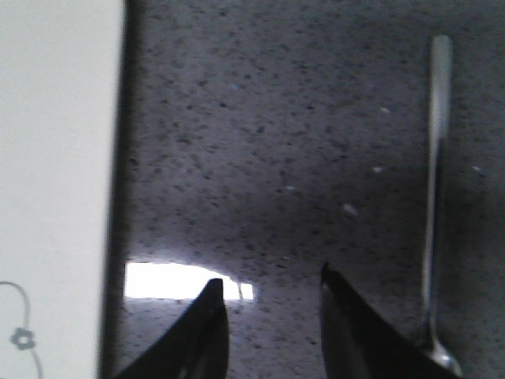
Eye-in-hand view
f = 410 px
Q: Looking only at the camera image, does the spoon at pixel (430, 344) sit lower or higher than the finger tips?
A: In the camera image, the spoon at pixel (430, 344) appears lower than the finger tips.
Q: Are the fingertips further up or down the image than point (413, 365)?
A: In the image, the fingertips appear further up.
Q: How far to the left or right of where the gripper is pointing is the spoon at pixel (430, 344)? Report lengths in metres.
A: My estimate is 0.074 metres right.
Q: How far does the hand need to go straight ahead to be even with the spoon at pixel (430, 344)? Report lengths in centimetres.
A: Roughly 6.2 centimetres.
